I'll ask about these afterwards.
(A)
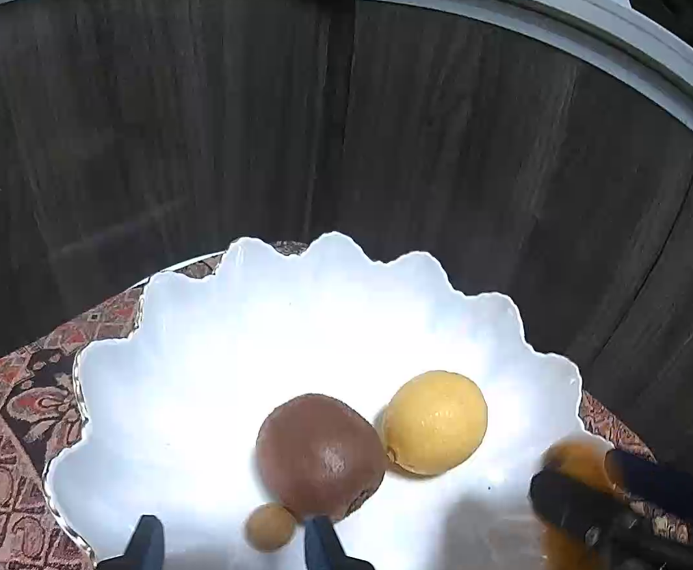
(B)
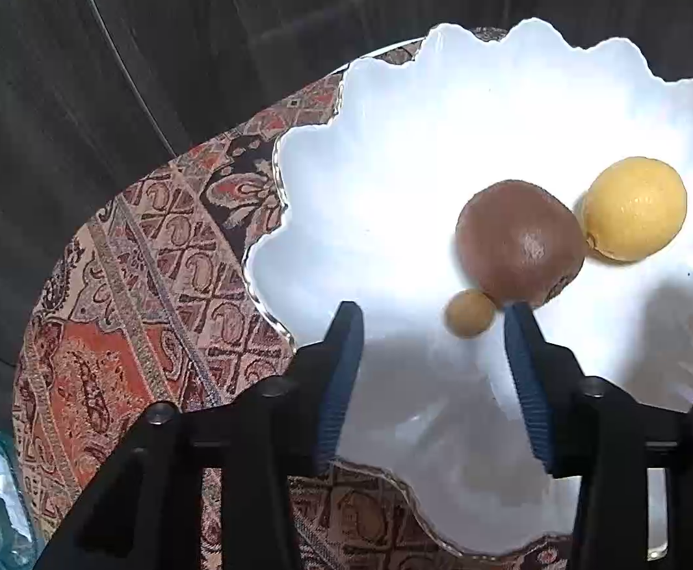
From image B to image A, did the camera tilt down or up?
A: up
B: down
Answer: A
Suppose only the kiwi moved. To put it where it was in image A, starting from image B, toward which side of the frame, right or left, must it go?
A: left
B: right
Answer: A
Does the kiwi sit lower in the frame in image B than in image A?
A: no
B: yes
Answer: A
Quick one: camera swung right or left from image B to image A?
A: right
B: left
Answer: A
